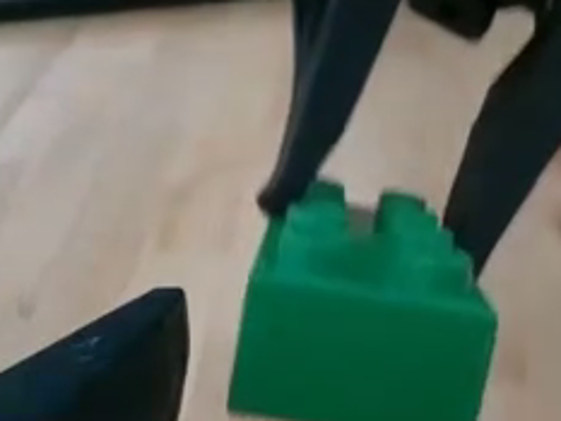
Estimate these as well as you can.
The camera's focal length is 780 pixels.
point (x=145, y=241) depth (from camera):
41.4 centimetres
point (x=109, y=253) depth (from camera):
41.4 centimetres
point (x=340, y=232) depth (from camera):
12.2 centimetres
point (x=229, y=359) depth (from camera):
35.1 centimetres
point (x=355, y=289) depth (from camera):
10.4 centimetres
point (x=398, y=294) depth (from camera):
10.4 centimetres
